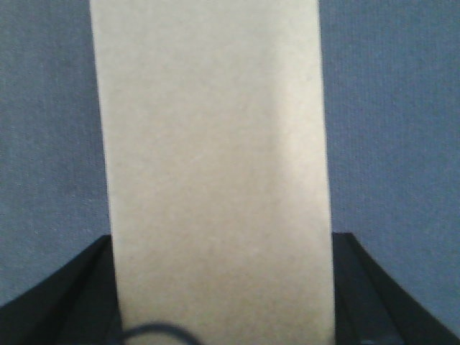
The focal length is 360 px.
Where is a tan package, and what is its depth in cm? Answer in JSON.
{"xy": [211, 90], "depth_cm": 7.9}
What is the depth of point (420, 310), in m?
0.069
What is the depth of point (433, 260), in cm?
24.2
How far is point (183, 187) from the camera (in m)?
0.080
